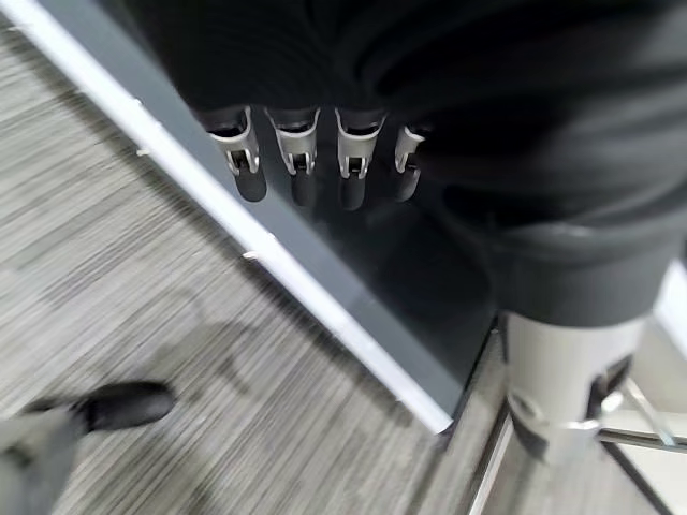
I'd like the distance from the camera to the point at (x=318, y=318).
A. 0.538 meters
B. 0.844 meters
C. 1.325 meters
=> A. 0.538 meters
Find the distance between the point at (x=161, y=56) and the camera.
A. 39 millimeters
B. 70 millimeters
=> B. 70 millimeters
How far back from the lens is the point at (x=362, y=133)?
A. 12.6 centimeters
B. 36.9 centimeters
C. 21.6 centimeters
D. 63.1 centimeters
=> A. 12.6 centimeters
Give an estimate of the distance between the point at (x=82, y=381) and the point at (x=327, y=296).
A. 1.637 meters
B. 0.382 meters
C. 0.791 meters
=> B. 0.382 meters
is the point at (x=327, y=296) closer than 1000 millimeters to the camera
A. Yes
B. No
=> A. Yes
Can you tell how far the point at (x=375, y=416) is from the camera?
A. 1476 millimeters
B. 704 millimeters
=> B. 704 millimeters
